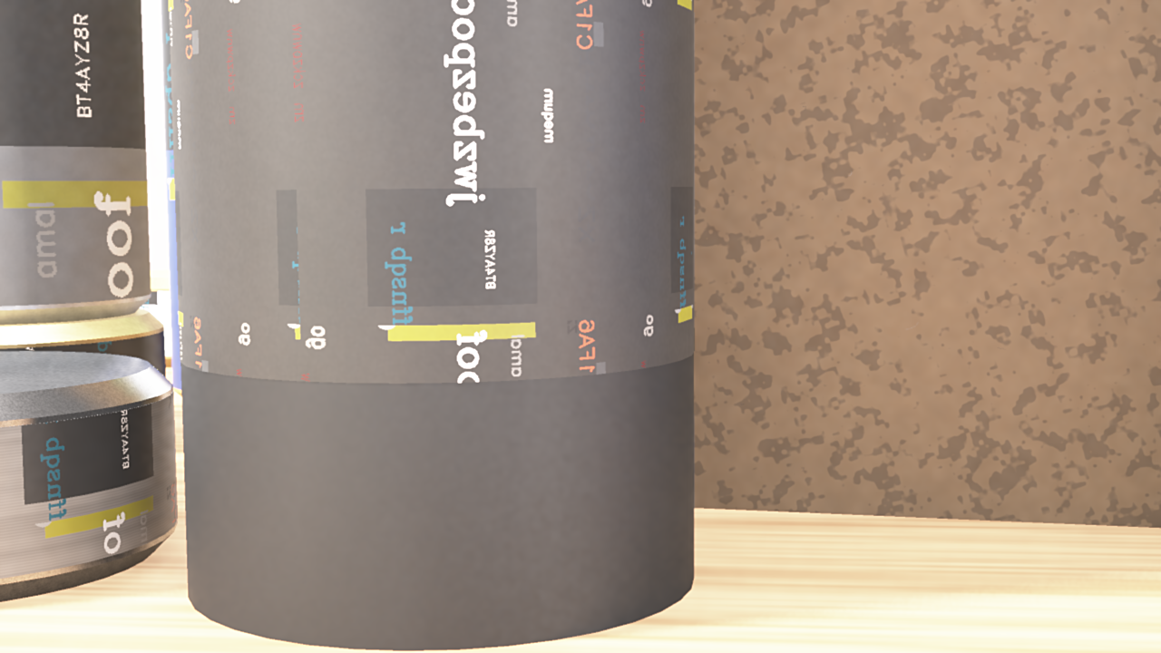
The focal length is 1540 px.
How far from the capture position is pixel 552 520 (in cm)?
23.1

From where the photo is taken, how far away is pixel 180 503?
1.108ft

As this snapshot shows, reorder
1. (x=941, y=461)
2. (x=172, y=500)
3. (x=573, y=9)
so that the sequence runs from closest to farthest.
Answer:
(x=573, y=9)
(x=172, y=500)
(x=941, y=461)

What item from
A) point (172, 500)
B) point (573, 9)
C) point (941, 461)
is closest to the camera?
point (573, 9)

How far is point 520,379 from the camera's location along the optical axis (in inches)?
8.96

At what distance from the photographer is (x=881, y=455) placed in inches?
12.53

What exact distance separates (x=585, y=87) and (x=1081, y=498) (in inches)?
5.75

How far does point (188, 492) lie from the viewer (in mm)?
254

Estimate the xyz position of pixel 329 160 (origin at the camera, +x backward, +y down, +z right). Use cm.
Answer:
(-22.3, -2.4, -3.6)

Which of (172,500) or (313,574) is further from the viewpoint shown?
(172,500)

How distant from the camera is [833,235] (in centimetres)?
31.7

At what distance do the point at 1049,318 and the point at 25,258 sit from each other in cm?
24.5

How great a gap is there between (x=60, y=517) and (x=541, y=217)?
100mm

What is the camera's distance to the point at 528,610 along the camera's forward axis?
0.758 ft

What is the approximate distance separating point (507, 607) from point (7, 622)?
82 millimetres

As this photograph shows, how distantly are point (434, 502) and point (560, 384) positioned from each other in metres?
0.026

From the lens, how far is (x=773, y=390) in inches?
12.70

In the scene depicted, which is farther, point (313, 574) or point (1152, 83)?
point (1152, 83)

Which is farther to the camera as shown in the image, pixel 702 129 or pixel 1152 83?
pixel 702 129

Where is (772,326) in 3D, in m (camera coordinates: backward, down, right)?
(-0.321, 0.000, 0.040)

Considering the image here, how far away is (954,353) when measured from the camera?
0.313 m

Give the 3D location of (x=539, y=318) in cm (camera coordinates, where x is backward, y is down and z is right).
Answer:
(-22.8, -0.1, -0.6)
